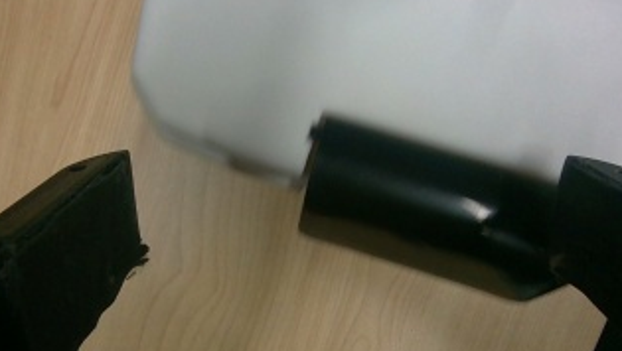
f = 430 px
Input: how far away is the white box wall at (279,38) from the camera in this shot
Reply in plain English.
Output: 4.3 inches or so.
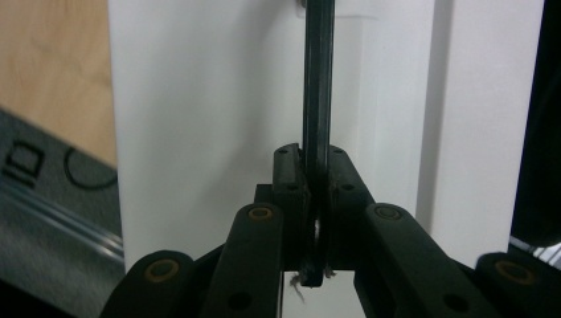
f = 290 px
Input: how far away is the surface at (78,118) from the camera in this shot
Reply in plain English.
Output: 12.5 inches or so.
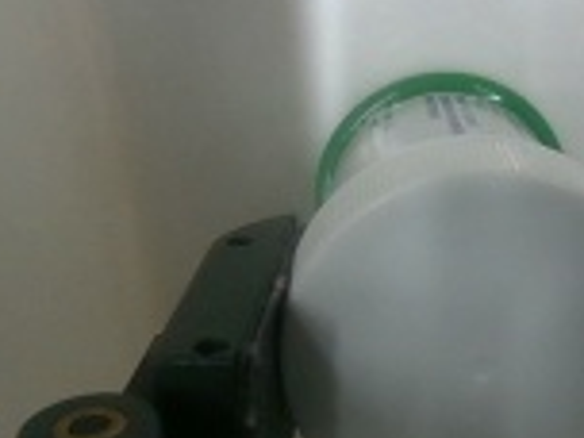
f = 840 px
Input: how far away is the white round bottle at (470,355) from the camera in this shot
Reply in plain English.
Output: 3.1 inches or so.
